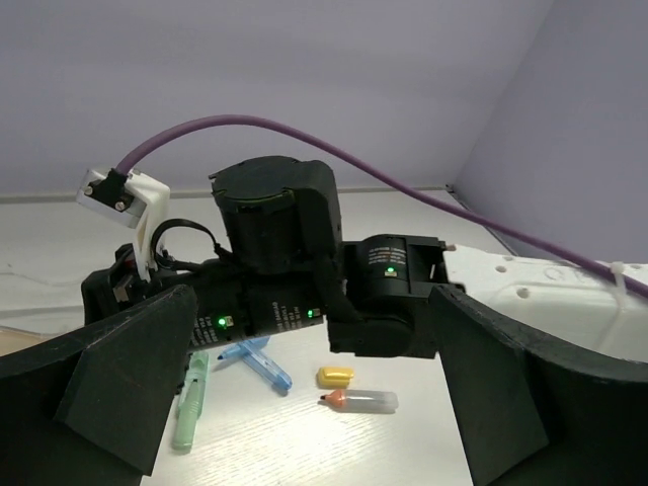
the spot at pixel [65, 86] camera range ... 0.562 metres
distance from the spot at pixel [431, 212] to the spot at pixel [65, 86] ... 0.740 metres
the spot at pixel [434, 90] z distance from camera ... 0.855 metres
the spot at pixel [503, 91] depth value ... 0.942 metres
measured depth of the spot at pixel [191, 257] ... 0.613 metres
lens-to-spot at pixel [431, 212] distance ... 0.935 metres
